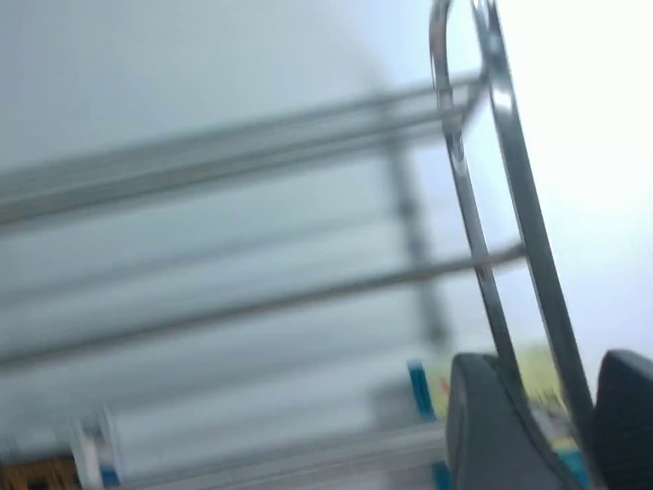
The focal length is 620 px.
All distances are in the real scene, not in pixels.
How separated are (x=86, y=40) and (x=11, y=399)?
1.564 ft

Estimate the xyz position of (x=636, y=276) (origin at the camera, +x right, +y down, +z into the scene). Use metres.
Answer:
(0.376, 0.039, 0.770)

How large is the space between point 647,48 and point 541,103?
0.498 ft

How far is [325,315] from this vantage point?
77.4 cm

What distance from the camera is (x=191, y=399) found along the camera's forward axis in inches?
30.09

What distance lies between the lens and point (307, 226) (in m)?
0.776

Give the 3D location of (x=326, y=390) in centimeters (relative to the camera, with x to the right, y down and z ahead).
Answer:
(0.0, 18.0, 76.2)

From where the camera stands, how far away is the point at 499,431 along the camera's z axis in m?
0.089

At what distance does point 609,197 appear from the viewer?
2.565ft

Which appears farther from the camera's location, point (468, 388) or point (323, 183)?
point (323, 183)

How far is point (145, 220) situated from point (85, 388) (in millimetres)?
226

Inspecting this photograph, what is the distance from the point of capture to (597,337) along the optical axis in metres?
0.759

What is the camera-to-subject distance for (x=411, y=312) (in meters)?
0.772

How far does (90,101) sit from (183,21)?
162mm

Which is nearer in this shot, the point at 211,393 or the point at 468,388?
the point at 468,388

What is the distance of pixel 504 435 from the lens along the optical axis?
89 mm

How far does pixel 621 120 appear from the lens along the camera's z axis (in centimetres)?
79.3

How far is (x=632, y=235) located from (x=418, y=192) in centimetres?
26.5

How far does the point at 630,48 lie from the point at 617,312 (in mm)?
332

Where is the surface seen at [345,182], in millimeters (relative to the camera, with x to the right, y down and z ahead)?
(23, -78, 780)
